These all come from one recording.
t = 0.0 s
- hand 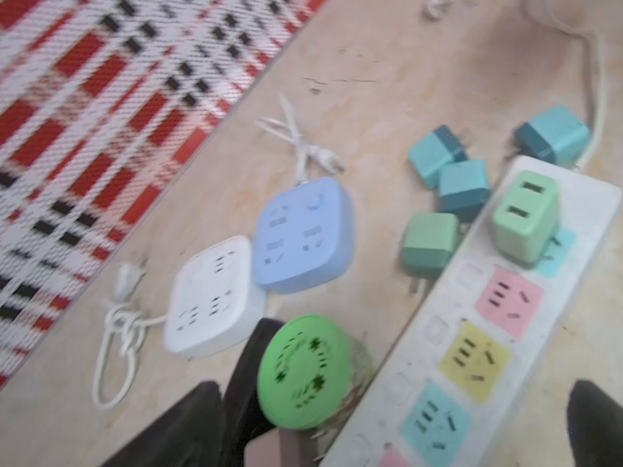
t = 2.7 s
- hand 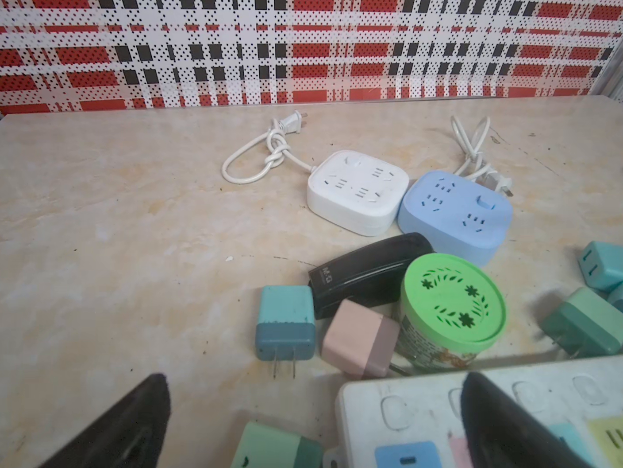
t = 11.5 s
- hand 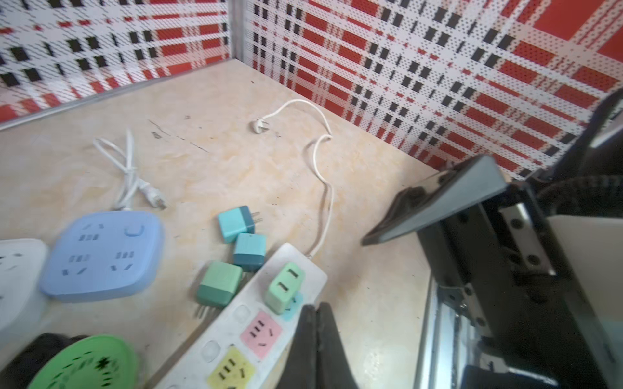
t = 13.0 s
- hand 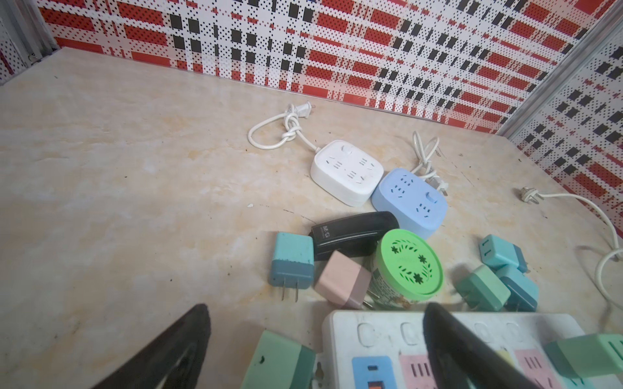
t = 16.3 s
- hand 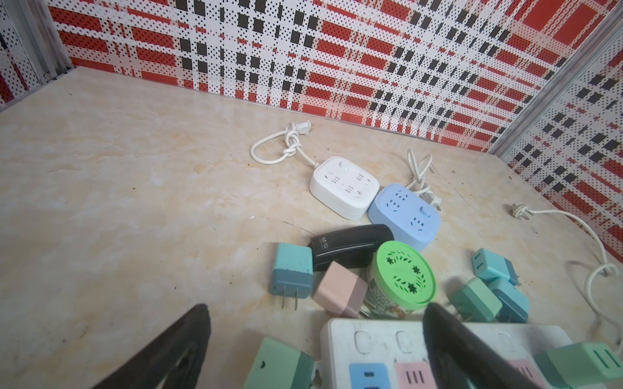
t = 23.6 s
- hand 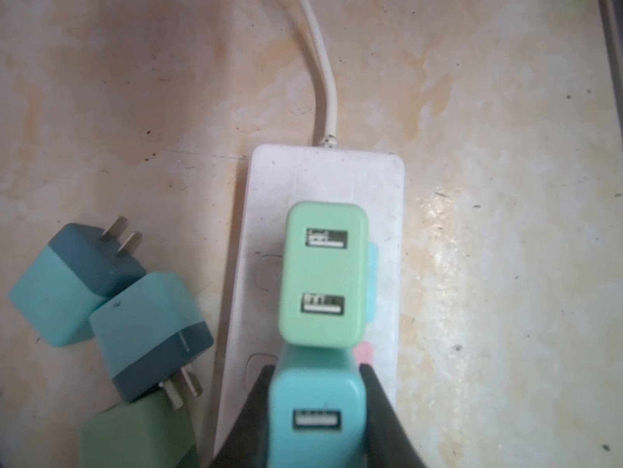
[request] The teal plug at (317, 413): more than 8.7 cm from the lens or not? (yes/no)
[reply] no
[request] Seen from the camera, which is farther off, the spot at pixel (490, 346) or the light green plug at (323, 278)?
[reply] the spot at pixel (490, 346)
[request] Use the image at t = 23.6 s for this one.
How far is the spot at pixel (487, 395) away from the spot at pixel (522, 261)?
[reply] 7.1 cm
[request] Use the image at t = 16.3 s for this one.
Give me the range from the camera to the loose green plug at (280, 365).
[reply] 16.5 cm
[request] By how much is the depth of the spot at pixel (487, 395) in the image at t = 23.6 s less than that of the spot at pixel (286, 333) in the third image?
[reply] 11.3 cm
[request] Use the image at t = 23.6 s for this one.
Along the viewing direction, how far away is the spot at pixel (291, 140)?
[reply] 16.2 cm
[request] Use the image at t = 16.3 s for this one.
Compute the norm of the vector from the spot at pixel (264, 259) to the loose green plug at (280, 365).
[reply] 10.3 cm
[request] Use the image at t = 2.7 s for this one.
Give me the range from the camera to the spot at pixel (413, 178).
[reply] 38.2 cm
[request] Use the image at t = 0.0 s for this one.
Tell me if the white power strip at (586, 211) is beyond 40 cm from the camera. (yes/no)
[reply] no
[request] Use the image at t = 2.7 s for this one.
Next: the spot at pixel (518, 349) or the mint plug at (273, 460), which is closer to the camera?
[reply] the mint plug at (273, 460)
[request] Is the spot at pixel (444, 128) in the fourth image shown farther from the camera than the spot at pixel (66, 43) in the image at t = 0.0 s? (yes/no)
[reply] yes
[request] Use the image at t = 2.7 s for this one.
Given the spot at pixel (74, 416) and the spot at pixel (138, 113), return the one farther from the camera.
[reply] the spot at pixel (138, 113)
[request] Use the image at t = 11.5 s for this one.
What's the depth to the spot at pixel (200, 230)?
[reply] 33.2 cm
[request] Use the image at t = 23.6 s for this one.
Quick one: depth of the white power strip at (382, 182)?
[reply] 12.3 cm
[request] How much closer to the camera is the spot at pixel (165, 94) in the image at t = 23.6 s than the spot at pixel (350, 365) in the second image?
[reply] 3.5 cm
